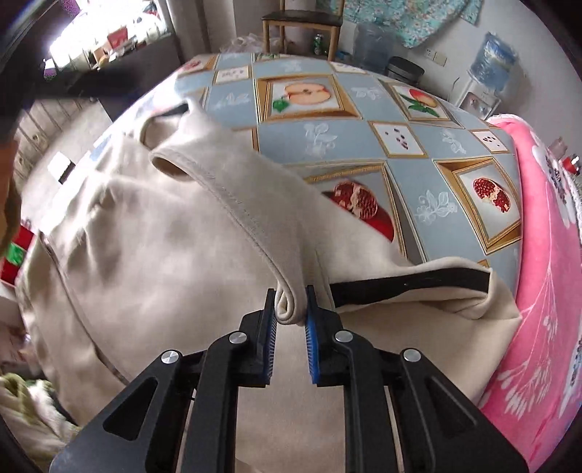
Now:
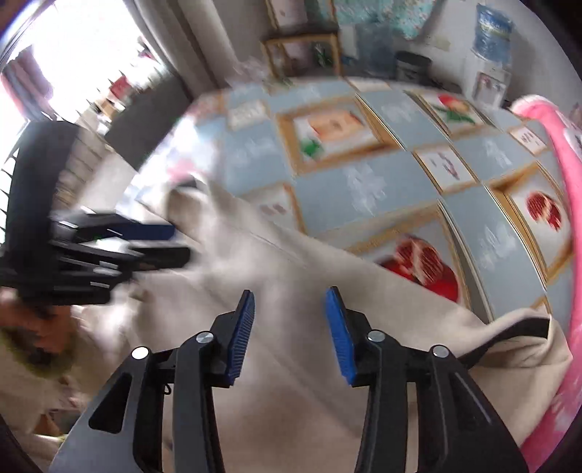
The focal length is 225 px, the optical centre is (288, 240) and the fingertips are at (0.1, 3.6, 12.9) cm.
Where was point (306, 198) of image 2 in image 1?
[266, 137]
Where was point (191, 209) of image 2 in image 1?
[165, 136]
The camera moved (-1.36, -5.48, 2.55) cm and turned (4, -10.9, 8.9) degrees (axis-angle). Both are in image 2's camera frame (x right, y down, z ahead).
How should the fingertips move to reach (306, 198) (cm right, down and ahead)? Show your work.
In image 1: (266, 137)
Lens distortion: too large to triangulate
Depth by eye ≈ 21.9 cm
Right of the camera = (x − centre x) × depth / focal length = (306 − 288) × 21.9 / 225 = 1.8 cm
Down from the camera = (y − centre y) × depth / focal length = (198 − 240) × 21.9 / 225 = -4.1 cm
From the fingertips = (right, down, depth) − fingertips = (1.8, -4.1, 21.9) − (0.1, 3.6, 12.9) = (1.7, -7.7, 9.0) cm
Between the fingers? no
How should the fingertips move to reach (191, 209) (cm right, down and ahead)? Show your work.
In image 1: (165, 136)
Lens distortion: too large to triangulate
Depth by eye ≈ 23.5 cm
Right of the camera ≈ -11.0 cm
Down from the camera ≈ -3.5 cm
From the fingertips = (right, down, depth) − fingertips = (-11.0, -3.5, 23.5) − (0.1, 3.6, 12.9) = (-11.1, -7.1, 10.6) cm
Between the fingers? no
